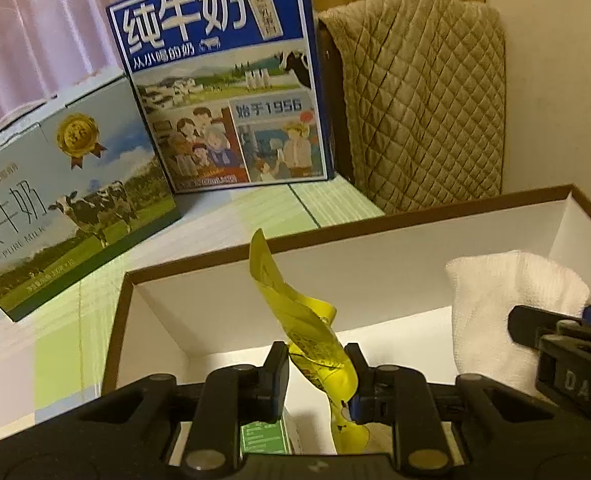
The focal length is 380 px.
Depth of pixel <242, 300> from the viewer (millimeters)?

278 mm

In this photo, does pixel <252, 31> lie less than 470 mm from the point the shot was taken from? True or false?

true

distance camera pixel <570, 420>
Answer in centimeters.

5.8 cm

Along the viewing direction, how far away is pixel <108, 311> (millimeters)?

383 mm

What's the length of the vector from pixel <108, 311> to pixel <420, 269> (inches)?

12.8 in

